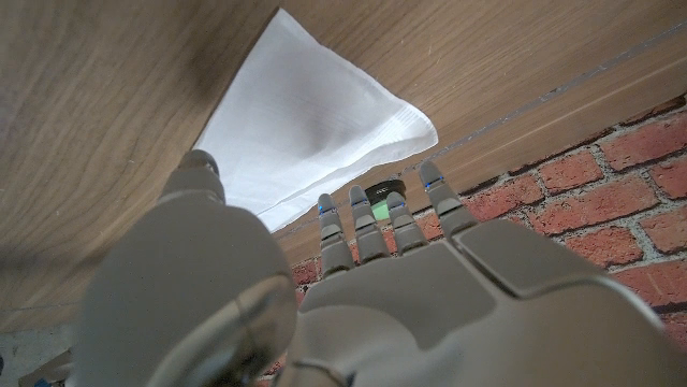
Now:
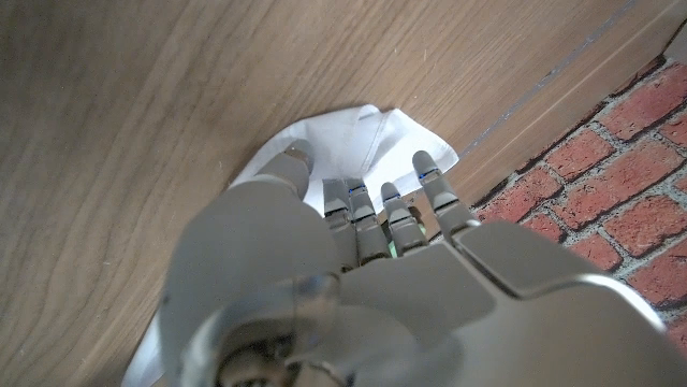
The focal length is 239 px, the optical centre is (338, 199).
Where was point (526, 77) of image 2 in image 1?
[531, 90]
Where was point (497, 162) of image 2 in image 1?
[491, 159]
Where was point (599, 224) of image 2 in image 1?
[562, 238]
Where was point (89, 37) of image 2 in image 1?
out of view
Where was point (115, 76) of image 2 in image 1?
out of view
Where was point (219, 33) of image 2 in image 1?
out of view
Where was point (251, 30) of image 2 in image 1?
out of view
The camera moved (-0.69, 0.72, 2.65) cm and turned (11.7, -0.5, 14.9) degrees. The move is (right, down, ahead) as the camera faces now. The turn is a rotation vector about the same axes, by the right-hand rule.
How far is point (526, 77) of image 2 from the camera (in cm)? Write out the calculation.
Match in image 1: (531, 90)
Lens distortion: small, but non-square pixels can throw off triangulation
Estimated depth ≈ 19.0 cm
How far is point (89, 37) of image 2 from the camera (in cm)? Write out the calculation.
Match in image 1: out of view, so can't triangulate
Estimated depth ≈ 7.2 cm
